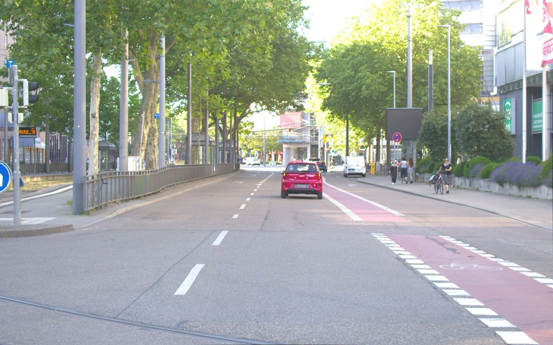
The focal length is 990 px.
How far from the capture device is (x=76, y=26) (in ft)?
81.6

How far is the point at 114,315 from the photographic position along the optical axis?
9.70m

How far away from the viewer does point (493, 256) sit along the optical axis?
53.0ft

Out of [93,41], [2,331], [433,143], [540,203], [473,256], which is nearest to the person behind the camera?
[2,331]

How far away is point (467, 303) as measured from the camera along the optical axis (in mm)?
10492

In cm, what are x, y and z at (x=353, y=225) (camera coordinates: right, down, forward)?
(179, 127, 2236)

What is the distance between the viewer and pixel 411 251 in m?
16.5

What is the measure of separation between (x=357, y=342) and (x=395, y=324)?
3.36 feet

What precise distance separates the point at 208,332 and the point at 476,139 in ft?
140

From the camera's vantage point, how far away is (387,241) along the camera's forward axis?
1834 centimetres

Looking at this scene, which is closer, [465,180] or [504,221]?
[504,221]

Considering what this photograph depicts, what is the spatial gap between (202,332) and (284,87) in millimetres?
71209

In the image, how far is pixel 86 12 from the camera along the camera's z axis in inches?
977

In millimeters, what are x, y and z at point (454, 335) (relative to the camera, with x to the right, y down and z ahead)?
(1577, 1452, 8628)

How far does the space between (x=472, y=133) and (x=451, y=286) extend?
1550 inches

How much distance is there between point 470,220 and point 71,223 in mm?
10259

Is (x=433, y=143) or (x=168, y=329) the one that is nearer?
(x=168, y=329)

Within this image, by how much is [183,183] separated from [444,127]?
21.4 metres

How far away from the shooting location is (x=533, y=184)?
3703 centimetres

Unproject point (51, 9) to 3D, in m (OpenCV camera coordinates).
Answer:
(-6.04, -4.29, 26.75)

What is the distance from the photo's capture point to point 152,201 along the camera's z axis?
30.6 meters

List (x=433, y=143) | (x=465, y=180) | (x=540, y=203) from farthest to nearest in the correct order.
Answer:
1. (x=433, y=143)
2. (x=465, y=180)
3. (x=540, y=203)

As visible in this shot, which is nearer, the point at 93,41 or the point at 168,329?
the point at 168,329
